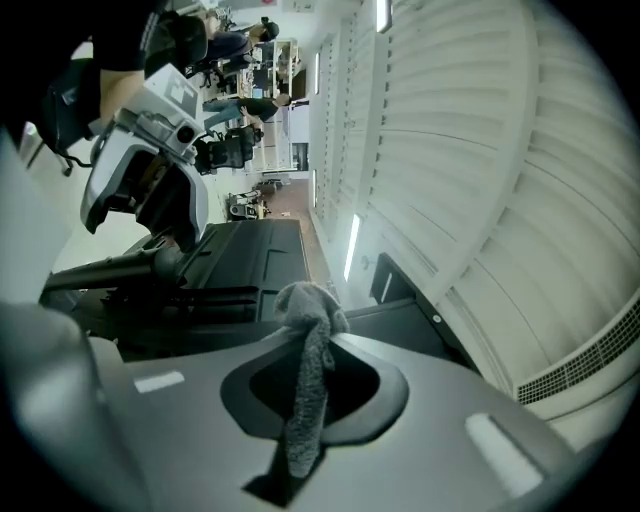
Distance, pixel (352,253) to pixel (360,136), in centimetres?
203 centimeters
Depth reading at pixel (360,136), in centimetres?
215 centimeters
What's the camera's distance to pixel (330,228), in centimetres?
425 centimeters
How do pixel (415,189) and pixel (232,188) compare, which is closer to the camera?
pixel (415,189)
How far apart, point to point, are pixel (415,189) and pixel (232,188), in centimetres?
435 centimeters
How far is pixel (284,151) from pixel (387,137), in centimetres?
365 centimeters
